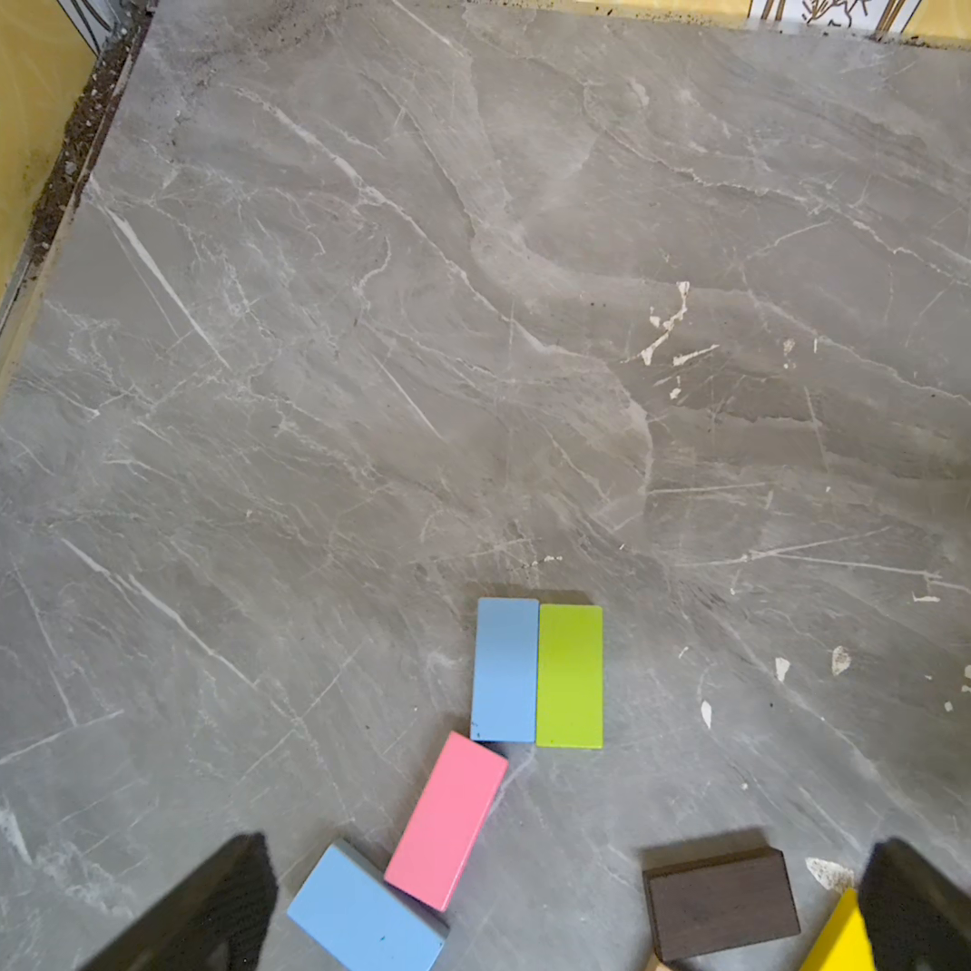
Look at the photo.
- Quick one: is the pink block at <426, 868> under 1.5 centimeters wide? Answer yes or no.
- no
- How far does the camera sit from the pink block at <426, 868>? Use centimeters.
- 25.2 centimeters
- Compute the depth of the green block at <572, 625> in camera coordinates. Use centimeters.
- 28.5 centimeters
